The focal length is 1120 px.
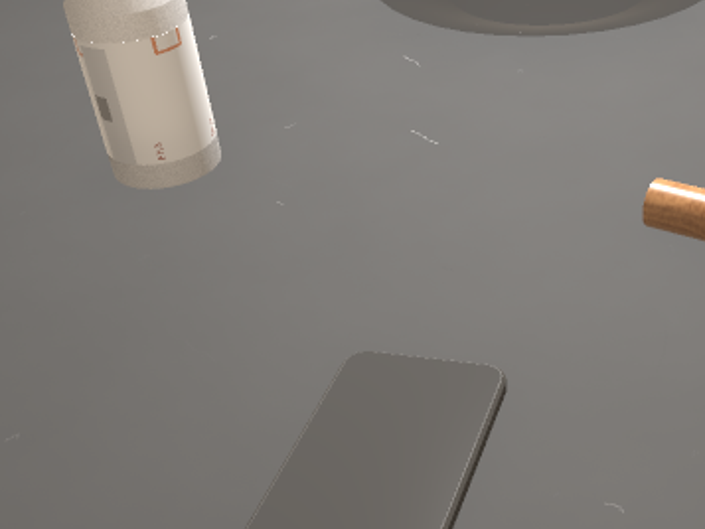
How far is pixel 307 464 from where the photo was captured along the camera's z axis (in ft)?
1.413

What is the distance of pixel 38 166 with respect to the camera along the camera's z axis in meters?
0.690

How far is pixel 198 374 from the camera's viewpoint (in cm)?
50.2

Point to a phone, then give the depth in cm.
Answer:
[358,512], 40.6 cm

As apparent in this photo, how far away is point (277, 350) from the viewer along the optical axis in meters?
0.508

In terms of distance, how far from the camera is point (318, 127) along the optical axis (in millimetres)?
690

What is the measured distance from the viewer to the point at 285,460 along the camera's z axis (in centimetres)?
43.6

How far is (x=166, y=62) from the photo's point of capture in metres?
0.615
